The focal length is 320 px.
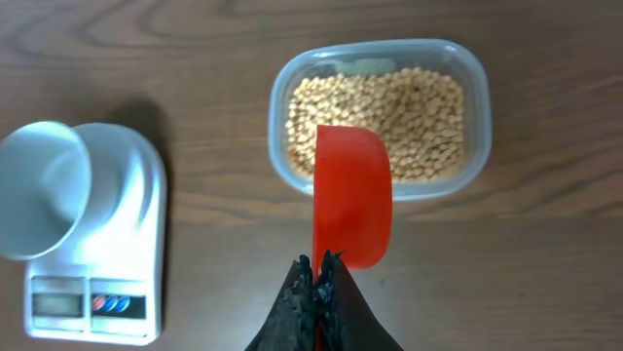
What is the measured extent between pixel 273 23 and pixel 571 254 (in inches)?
14.05

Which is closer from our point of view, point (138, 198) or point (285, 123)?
point (285, 123)

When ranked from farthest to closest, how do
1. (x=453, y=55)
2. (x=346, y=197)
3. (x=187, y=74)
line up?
(x=187, y=74) → (x=453, y=55) → (x=346, y=197)

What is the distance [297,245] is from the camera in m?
0.303

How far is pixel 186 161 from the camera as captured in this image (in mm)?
341

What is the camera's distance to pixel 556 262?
258 millimetres

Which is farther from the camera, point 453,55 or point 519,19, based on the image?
point 519,19

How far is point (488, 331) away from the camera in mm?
260

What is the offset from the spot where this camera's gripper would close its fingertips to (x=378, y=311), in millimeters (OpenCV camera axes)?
(62, 87, 184)

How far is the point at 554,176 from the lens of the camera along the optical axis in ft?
0.881

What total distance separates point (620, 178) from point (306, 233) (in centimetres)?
26.9

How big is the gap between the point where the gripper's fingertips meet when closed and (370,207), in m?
0.034

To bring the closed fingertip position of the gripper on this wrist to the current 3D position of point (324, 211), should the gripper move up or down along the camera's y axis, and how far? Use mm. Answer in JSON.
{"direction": "up", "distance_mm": 23}

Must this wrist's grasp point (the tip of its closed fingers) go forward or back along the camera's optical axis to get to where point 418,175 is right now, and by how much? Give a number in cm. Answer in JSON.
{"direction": "forward", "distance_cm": 14.5}

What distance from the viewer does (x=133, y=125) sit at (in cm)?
36.3

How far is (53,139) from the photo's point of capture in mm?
298

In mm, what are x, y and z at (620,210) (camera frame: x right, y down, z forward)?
(254, 30, 255)

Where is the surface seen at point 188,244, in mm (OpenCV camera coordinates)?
(-124, 73, 326)

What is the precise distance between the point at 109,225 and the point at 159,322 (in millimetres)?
106

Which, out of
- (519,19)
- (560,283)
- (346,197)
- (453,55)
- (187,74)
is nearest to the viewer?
(346,197)

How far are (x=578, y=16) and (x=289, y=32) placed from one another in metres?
0.273

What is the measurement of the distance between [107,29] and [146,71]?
0.089m

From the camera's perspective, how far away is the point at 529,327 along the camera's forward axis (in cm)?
25.4

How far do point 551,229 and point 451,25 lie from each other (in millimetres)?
207

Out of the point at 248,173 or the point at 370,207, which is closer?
the point at 370,207

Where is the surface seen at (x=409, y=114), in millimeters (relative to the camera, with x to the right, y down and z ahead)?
(81, -47, 253)

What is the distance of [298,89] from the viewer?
267 mm
